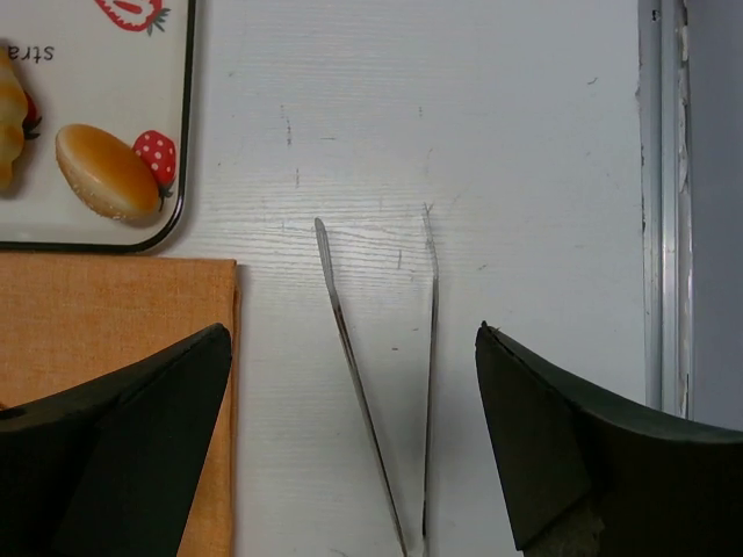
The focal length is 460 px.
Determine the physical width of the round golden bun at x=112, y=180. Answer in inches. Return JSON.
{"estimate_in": 2.0}
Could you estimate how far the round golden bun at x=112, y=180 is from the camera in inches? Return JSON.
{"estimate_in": 12.3}
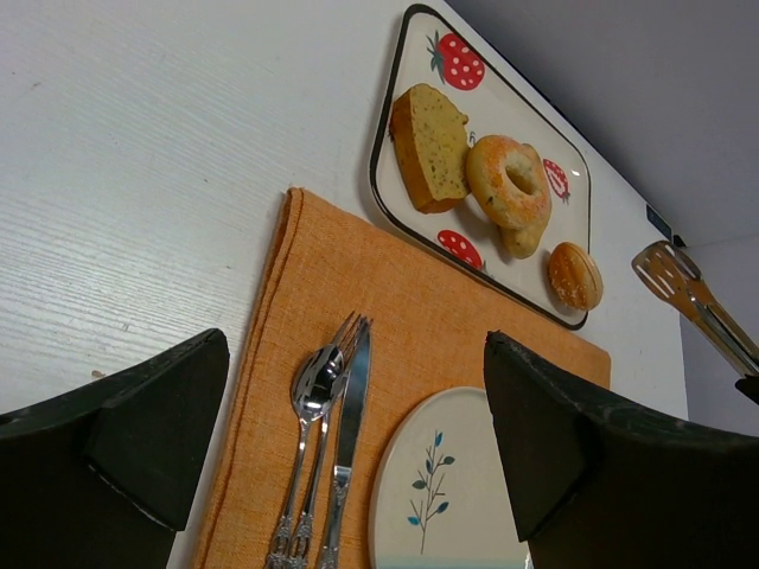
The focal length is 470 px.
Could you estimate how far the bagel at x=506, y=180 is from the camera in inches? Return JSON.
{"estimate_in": 17.1}
